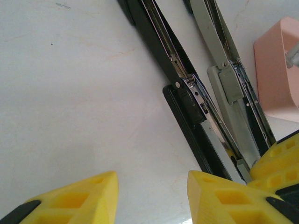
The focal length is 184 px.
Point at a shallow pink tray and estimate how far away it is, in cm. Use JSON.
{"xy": [275, 74], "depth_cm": 21.7}
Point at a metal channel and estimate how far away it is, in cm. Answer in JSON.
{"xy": [199, 99], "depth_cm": 17.1}
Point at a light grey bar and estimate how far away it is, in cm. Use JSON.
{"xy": [229, 84], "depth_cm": 20.2}
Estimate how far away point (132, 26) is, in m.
0.195
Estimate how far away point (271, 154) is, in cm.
15.4
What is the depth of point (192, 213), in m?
0.085
